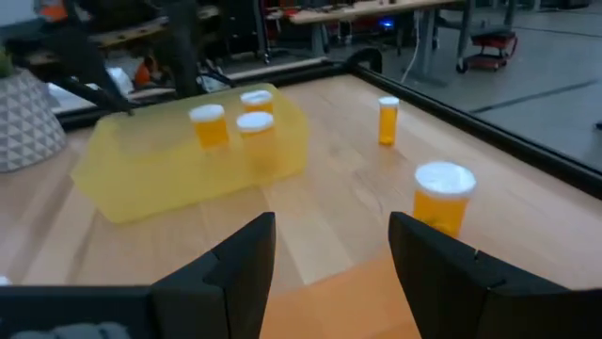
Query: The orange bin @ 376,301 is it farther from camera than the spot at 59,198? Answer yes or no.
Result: No
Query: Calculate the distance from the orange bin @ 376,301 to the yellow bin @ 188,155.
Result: Roughly 22.4 cm
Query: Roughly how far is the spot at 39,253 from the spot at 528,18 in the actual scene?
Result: Roughly 617.9 cm
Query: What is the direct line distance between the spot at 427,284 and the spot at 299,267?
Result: Roughly 19.2 cm
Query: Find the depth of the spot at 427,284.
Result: Roughly 7.9 cm
